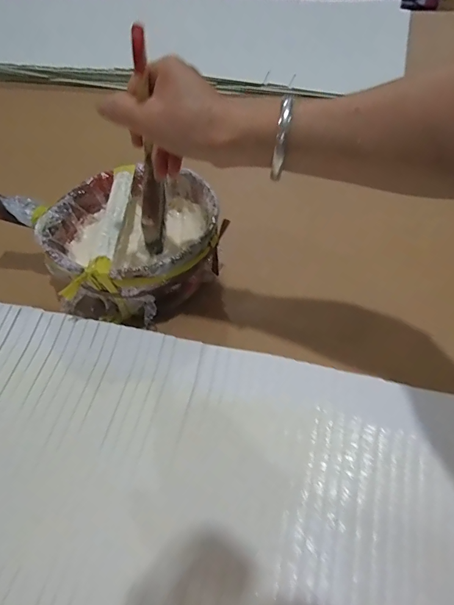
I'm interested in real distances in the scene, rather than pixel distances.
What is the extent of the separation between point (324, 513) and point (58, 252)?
379 mm

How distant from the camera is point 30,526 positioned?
0.336 metres

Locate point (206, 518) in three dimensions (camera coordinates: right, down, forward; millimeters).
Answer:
(-17, 182, 322)

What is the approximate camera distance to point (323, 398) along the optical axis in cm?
37.7

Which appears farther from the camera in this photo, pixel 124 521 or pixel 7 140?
pixel 7 140

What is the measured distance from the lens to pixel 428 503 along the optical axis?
0.326m

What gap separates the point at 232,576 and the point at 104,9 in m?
1.369

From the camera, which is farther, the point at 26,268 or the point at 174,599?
the point at 26,268

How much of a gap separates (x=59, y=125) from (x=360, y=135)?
2.497 feet

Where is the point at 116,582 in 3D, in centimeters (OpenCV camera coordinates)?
(-8.8, 22.4, 30.7)

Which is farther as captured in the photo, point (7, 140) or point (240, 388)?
point (7, 140)

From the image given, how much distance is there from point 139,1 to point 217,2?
21.8 centimetres

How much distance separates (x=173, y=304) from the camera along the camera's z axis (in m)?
0.464

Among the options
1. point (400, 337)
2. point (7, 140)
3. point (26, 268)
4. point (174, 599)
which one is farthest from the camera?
point (7, 140)

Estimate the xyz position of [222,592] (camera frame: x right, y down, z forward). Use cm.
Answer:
(-0.4, 22.6, 29.9)

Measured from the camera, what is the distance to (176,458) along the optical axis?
0.350 metres

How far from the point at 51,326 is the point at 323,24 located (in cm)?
91.7

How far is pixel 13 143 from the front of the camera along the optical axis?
0.784m

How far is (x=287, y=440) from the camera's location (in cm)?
35.8

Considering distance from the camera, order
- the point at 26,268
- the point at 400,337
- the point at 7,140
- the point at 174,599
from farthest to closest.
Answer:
the point at 7,140 → the point at 26,268 → the point at 400,337 → the point at 174,599

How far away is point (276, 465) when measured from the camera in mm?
348

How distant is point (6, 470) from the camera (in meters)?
0.358

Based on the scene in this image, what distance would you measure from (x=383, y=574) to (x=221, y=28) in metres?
1.195
